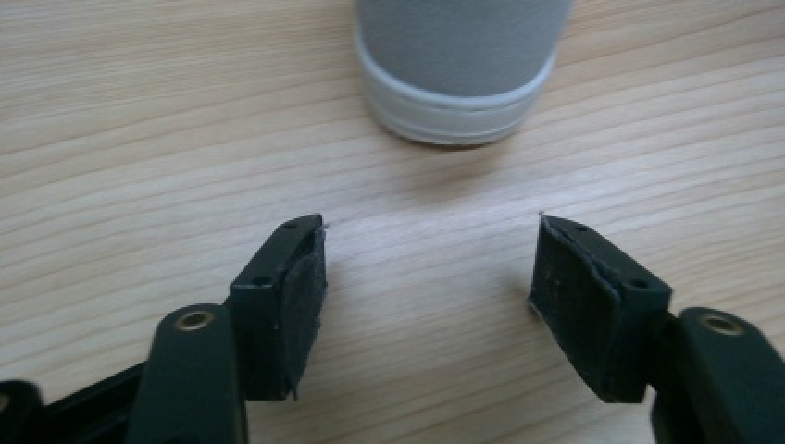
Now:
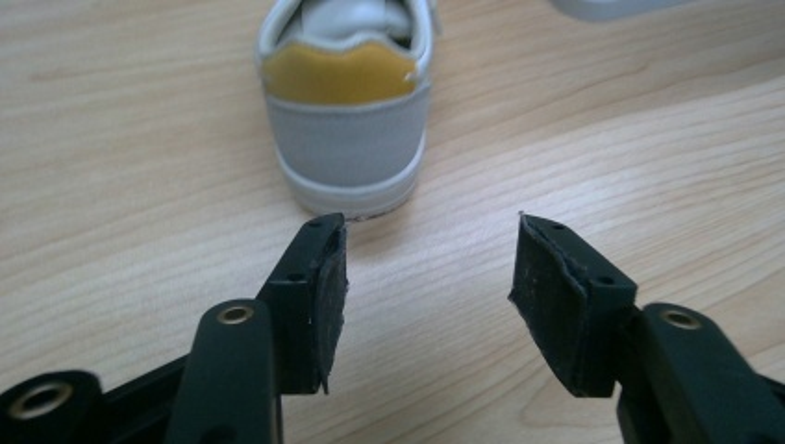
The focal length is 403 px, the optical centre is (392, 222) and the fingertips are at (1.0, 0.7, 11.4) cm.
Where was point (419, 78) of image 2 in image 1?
out of view
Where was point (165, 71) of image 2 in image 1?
out of view
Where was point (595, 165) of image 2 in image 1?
[759, 113]
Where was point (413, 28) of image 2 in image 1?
out of view
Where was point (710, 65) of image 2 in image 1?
out of view
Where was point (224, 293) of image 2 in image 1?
[273, 223]
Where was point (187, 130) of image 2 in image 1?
[242, 22]
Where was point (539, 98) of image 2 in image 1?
[687, 24]
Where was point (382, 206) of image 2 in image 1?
[487, 132]
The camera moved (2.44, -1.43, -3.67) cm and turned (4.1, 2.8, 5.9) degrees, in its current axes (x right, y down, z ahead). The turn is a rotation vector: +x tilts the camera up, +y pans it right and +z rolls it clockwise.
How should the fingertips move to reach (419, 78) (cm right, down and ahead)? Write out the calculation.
Match in image 1: out of view, so can't triangulate
Depth ~ 12.7 cm
Right of the camera = (x - centre x) * depth / focal length = (419 - 392) * 12.7 / 403 = 0.9 cm
Down from the camera = (y - centre y) * depth / focal length = (78 - 222) * 12.7 / 403 = -4.5 cm
From the fingertips = (right, down, depth) - fingertips = (0.9, -4.5, 12.7) - (1.0, 0.7, 11.4) = (-0.1, -5.2, 1.3) cm
Would the fingertips close on that exact spot? no
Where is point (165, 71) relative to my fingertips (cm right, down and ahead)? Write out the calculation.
Match in image 1: out of view, so can't triangulate
Depth ~ 21.0 cm
Right of the camera ~ -12.0 cm
Down from the camera ~ -8.0 cm
From the fingertips = (right, down, depth) - fingertips = (-12.0, -8.0, 21.0) - (1.0, 0.7, 11.4) = (-13.0, -8.7, 9.6) cm
Would the fingertips close on that exact spot? no
